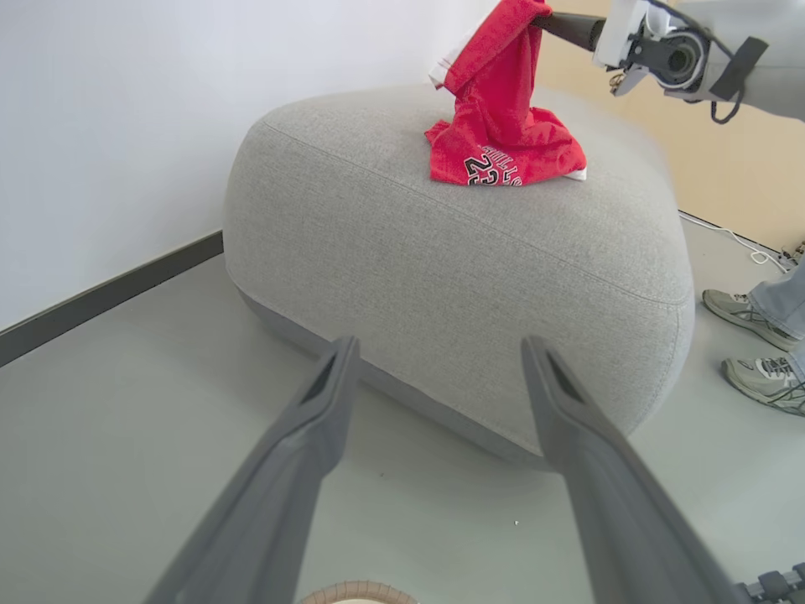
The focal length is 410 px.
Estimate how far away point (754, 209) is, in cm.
172.6
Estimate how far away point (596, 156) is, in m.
0.570
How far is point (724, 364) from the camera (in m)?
0.919
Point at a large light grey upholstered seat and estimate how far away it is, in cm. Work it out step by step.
Pixel: (456, 252)
Edges: (257, 121), (685, 357)
Span in pixels = √((685 - 257)² + (357 - 121)²) = 489 px
Actual span ≈ 51.9 cm
Depth = focal length × actual span / span in pixels = 410 × 51.9 / 489 = 43.5 cm
